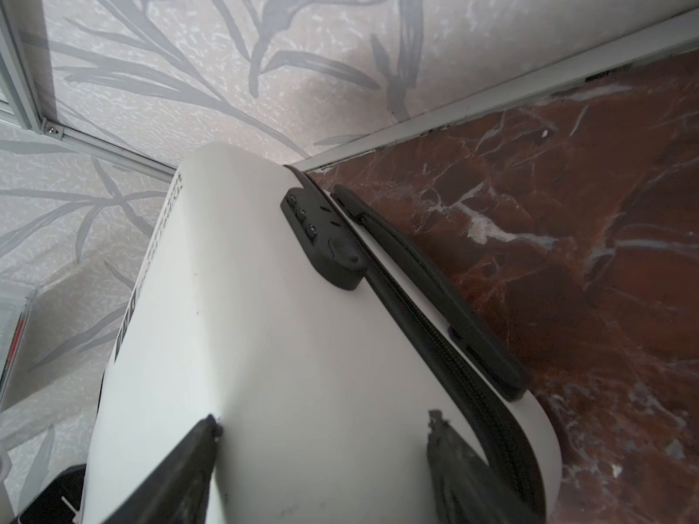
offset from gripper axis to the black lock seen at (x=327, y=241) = 1 cm right; 3 cm up.
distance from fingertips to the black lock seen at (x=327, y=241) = 9 cm.
